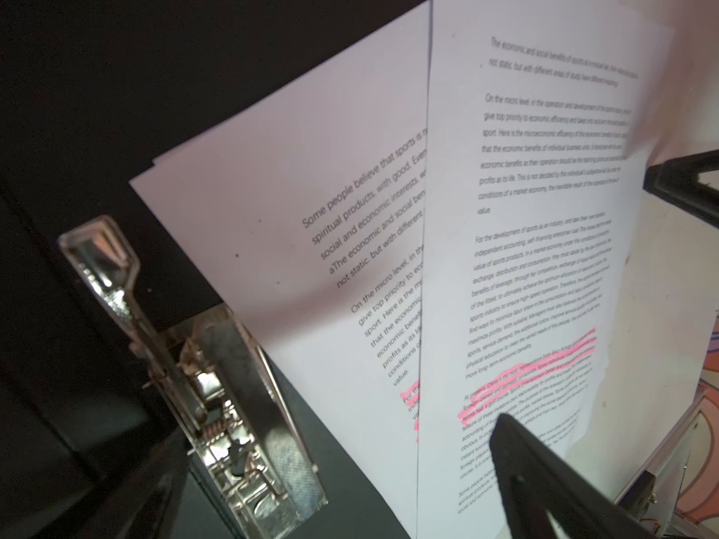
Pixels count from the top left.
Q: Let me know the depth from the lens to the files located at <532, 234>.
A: Roughly 17.6 cm.
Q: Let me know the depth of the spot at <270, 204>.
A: Roughly 9.5 cm.
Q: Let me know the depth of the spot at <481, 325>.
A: Roughly 17.0 cm.
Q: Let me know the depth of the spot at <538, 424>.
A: Roughly 23.4 cm.
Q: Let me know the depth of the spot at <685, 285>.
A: Roughly 35.4 cm.
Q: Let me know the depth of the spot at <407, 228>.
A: Roughly 12.7 cm.
